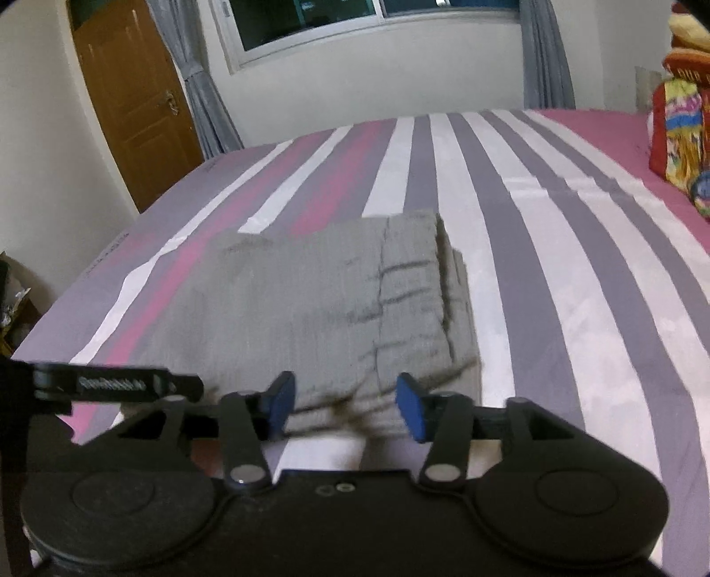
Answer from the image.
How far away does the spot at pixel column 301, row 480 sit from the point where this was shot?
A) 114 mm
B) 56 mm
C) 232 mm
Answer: B) 56 mm
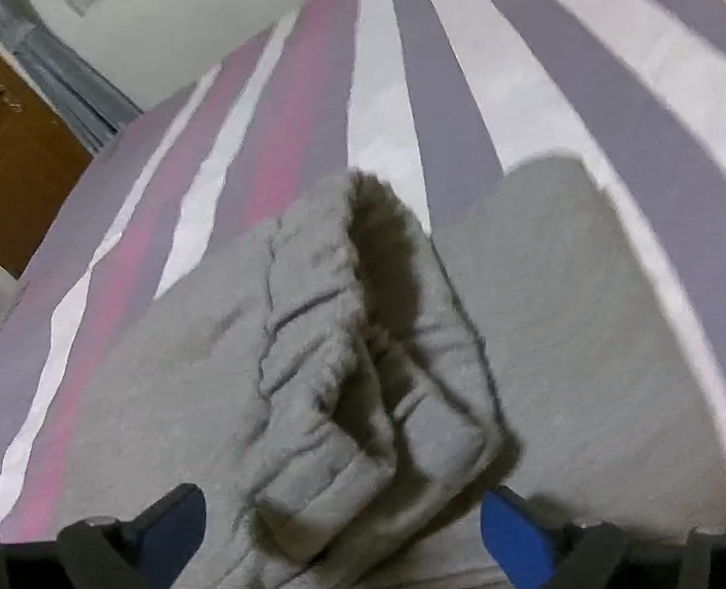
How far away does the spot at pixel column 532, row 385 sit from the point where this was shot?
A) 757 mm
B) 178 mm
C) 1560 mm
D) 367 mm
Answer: B) 178 mm
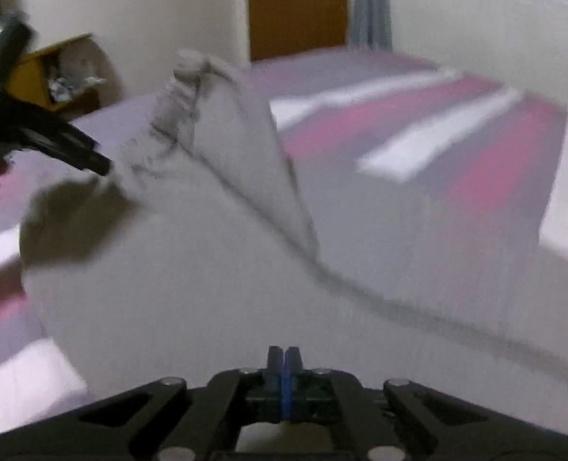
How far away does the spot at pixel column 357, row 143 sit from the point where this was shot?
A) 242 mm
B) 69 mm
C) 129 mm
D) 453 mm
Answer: D) 453 mm
